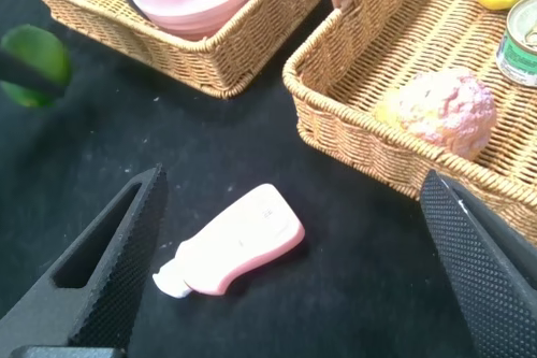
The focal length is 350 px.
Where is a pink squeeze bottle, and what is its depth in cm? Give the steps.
Pixel: (255, 231)
Edge pixels: (167, 294), (289, 206)
Size in pixels = √((289 − 167)² + (294 − 206)²) = 150 px
Physical size ≈ 11.2 cm
Distance from the camera = focal length × physical size ÷ size in pixels = 350 × 11.2 ÷ 150 = 26.1 cm
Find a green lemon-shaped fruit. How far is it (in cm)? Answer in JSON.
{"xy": [30, 43], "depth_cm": 33.0}
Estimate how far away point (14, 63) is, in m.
0.303
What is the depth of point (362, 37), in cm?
31.8
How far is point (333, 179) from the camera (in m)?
0.287
